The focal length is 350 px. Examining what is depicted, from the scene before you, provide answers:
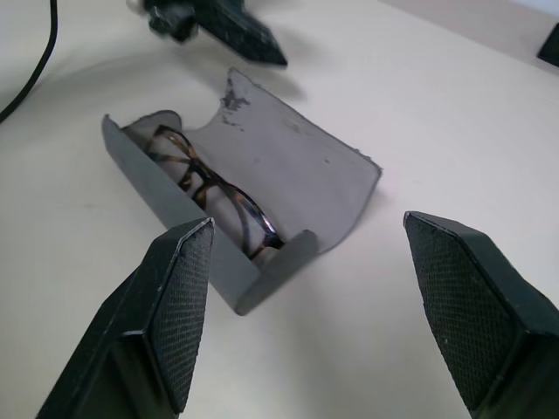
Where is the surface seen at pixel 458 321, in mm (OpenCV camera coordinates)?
(38, 24, 72)

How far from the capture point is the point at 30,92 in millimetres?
312

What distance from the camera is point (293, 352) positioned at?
0.163m

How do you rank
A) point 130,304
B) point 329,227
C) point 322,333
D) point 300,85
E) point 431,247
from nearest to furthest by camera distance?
point 130,304
point 431,247
point 322,333
point 329,227
point 300,85

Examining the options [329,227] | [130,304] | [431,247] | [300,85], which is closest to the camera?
[130,304]

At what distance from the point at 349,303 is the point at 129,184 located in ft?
0.547

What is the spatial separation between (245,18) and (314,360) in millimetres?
248

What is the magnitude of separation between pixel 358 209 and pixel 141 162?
0.141 meters

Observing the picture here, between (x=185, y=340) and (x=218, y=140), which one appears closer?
(x=185, y=340)

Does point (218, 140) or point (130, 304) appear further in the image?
point (218, 140)

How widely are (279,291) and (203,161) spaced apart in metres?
0.120

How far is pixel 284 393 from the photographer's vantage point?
14.9 centimetres

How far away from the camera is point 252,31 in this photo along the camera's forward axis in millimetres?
267

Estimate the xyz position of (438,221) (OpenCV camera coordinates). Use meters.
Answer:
(0.041, 0.003, 0.087)

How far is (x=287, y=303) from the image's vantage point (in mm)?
183

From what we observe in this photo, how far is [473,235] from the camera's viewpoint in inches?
2.97

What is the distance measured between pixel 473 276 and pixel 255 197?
176 millimetres

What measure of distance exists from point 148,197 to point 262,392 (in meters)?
0.137

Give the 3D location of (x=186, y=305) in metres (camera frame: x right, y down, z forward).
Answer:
(-0.020, 0.021, 0.075)

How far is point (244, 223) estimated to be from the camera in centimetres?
20.6

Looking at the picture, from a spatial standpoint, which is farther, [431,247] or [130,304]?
[431,247]

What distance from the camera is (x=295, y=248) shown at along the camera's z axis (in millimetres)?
186

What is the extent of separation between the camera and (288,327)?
173 millimetres
